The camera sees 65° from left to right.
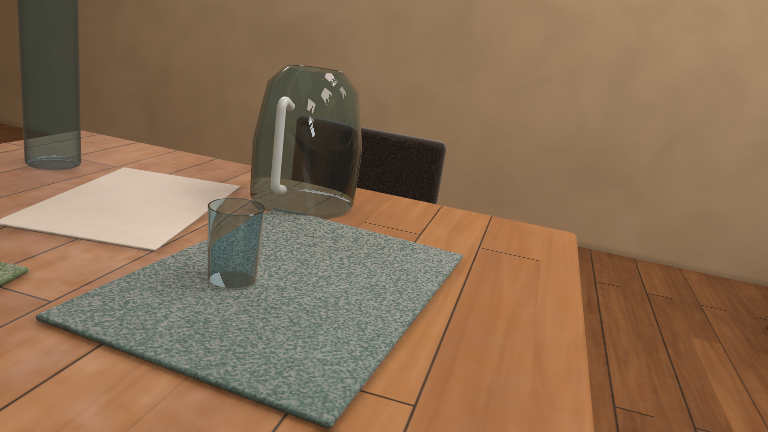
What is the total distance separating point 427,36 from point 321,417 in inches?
131.71

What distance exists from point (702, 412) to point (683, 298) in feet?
3.716

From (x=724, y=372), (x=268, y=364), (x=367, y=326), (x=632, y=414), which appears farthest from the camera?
(x=724, y=372)

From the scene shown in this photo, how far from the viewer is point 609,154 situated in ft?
11.555

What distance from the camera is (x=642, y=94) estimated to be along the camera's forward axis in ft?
11.125

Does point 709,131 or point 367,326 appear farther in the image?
point 709,131

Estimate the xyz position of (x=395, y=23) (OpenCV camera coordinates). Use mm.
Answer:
(70, -1175, 3662)

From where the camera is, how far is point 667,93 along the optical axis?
335.5 cm

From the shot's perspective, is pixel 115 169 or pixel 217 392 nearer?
pixel 217 392

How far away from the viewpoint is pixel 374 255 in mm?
954

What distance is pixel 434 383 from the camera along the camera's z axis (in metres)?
0.645

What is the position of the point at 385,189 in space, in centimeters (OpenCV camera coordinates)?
(0.4, -7.4, 166.9)

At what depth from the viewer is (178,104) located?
421.3 centimetres

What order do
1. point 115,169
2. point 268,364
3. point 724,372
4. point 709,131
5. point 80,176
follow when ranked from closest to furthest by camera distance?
1. point 268,364
2. point 80,176
3. point 115,169
4. point 724,372
5. point 709,131

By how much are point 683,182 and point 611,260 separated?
600 millimetres

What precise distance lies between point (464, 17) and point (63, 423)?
3.403 metres

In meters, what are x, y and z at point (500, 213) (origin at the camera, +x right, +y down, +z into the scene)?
(0.736, -0.016, 3.790)

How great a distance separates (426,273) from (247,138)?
343.3cm

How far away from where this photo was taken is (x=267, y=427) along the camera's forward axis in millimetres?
541

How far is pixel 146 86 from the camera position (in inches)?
167.15

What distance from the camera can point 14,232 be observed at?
87.0 cm

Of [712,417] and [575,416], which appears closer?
[575,416]

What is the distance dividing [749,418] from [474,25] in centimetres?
244.6
